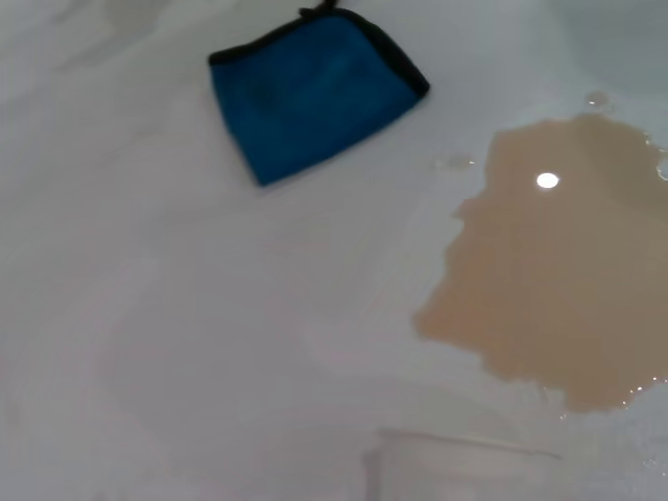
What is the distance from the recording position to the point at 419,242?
1.163 feet

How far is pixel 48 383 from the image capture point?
370mm

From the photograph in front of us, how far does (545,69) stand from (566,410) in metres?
0.21

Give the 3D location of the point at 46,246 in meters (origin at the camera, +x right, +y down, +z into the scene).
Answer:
(-0.183, -0.004, 0.418)

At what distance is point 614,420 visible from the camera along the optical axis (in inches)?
11.68

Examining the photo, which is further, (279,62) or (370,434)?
(279,62)

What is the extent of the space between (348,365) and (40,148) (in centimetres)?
28.4

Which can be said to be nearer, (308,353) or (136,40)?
(308,353)

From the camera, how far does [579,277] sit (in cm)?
32.9

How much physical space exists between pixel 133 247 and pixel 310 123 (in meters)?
0.14

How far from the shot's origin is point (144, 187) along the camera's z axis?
0.42 meters

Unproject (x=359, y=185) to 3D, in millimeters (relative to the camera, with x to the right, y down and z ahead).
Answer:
(19, -41, 380)

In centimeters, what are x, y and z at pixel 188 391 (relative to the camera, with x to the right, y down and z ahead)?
(-7.5, 7.5, 34.6)

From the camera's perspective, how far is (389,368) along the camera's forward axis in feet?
1.07

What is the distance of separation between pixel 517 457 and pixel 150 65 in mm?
361

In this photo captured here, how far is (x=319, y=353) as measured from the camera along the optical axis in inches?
13.28

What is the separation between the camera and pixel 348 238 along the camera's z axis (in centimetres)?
36.5

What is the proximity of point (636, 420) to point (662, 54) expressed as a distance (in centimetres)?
22.1

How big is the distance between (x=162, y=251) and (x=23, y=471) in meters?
0.14

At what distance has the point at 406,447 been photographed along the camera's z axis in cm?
30.8

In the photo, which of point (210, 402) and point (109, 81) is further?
point (109, 81)
